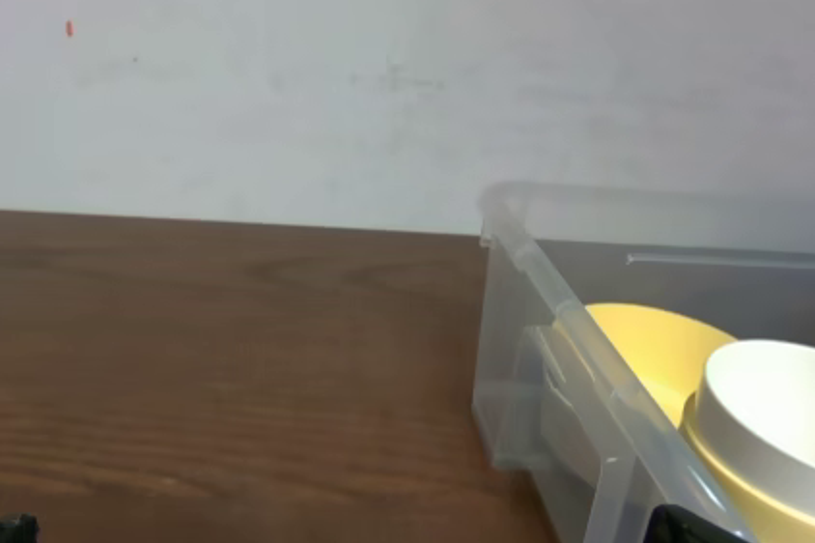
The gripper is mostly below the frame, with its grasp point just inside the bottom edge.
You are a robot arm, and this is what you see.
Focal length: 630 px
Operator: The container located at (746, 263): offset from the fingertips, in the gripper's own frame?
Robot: right by 0.254 meters / down by 0.064 meters / forward by 0.285 meters
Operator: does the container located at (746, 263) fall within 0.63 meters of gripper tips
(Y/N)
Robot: Y
